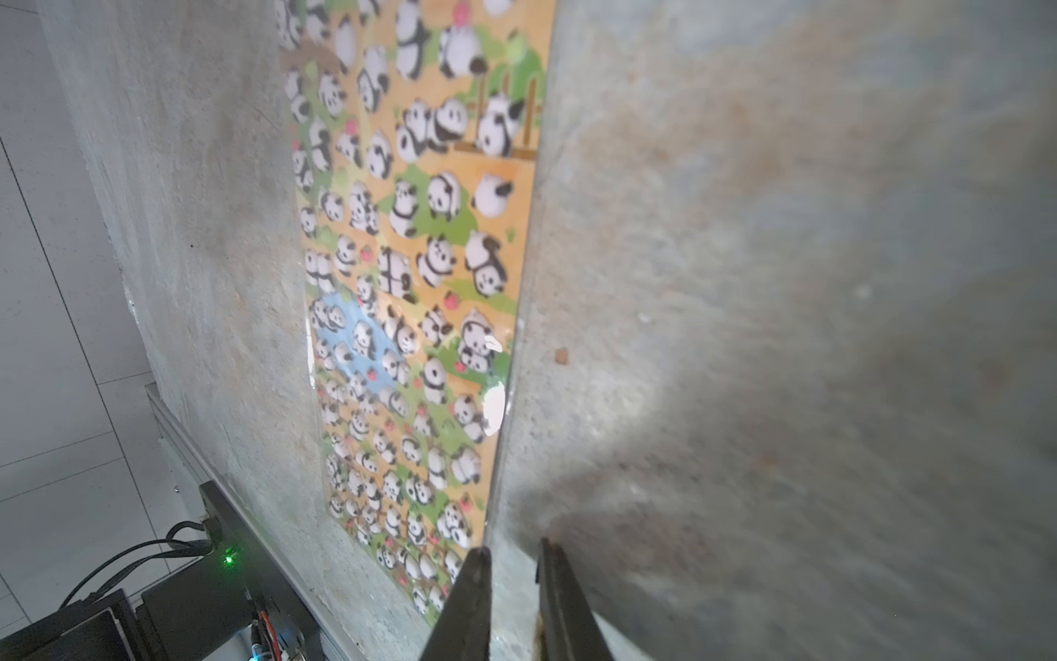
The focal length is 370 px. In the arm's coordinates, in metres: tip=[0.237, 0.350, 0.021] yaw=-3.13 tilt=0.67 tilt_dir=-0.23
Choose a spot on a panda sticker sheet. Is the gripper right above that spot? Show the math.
Panda sticker sheet: pixel (411, 275)
Where the gripper would land: (529, 545)
Error right in the image ≈ -0.039 m
Error up in the image ≈ 0.064 m
Image right, in the arm's axes = (cos(yaw), sin(yaw)) = (cos(-3.13), sin(-3.13)) = (-1.000, -0.012)
Image up, in the arm's axes = (-sin(yaw), cos(yaw)) = (0.012, -1.000)
Move = error right × image right + error up × image up = -0.039 × (-1.000, -0.012) + 0.064 × (0.012, -1.000) = (0.040, -0.064) m
New position = tip + move = (0.237, 0.350) + (0.040, -0.064) = (0.277, 0.286) m
Distance to move = √(0.040² + (-0.064)²) = 0.075 m
Lined up (within 0.02 m)? 0.075 ≥ 0.02, so no
